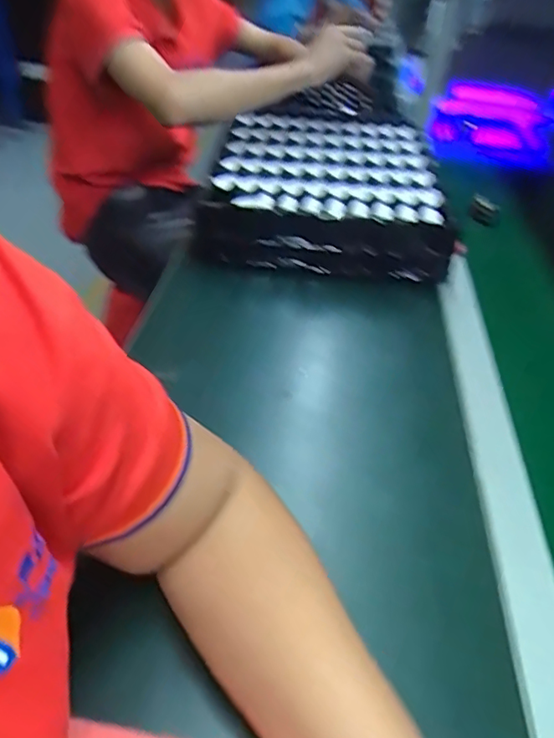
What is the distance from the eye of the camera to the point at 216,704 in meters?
0.319

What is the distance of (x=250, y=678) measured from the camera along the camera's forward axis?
0.978 feet

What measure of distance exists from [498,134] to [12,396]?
143.8 centimetres

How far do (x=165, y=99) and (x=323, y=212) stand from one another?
33.8cm

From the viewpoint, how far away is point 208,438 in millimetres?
362

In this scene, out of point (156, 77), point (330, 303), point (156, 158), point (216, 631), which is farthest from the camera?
point (156, 158)

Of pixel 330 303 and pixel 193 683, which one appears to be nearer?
pixel 193 683

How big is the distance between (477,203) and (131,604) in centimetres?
82.7

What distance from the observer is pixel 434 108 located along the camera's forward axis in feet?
4.560

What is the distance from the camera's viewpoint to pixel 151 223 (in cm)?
109.1

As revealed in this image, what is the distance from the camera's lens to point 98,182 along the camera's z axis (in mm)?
1075

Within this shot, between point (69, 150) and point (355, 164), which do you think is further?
point (69, 150)

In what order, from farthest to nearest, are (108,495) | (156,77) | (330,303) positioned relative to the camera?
1. (156,77)
2. (330,303)
3. (108,495)

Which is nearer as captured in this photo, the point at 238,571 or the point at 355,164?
the point at 238,571

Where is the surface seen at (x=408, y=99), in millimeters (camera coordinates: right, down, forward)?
(364, -744, 1523)

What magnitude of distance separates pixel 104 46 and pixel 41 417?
90.3 centimetres

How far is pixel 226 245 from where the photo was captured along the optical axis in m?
0.708

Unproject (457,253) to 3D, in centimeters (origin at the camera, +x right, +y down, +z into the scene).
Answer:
(25.8, -16.6, 78.8)

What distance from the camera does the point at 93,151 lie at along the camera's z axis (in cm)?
104.6

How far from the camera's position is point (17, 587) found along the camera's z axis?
21.3 centimetres

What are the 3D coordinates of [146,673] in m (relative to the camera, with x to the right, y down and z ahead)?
(-0.079, 0.185, 0.333)

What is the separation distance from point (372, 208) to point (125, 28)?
1.673 feet

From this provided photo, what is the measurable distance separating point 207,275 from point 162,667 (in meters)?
0.505
